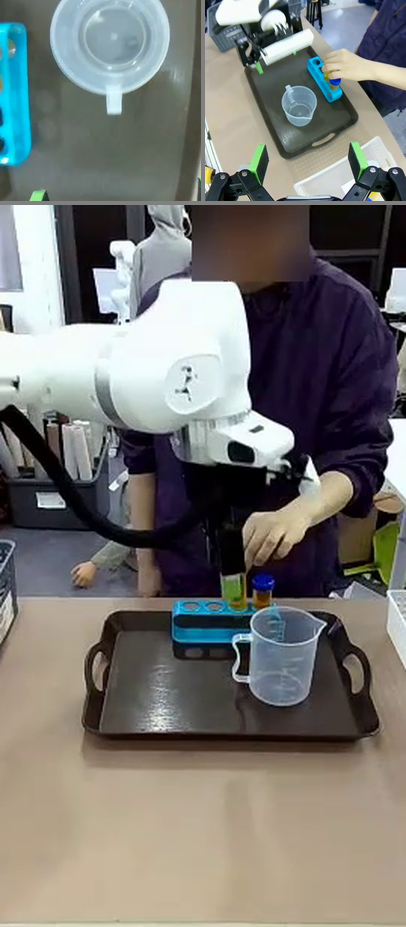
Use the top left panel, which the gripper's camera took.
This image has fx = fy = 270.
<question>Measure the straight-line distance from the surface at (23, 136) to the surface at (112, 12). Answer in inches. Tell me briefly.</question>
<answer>Looks like 7.6 inches.</answer>
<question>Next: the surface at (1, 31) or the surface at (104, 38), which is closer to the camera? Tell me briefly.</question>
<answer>It looks like the surface at (1, 31) is nearer.</answer>
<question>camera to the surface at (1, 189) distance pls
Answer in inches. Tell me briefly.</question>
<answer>Maybe 14.5 inches.</answer>
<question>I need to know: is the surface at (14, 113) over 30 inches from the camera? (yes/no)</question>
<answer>no</answer>
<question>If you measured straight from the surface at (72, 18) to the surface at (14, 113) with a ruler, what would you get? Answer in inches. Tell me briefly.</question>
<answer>Roughly 5.4 inches in a straight line.</answer>
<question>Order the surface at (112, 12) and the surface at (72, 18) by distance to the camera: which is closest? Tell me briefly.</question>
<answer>It looks like the surface at (72, 18) is nearer.</answer>
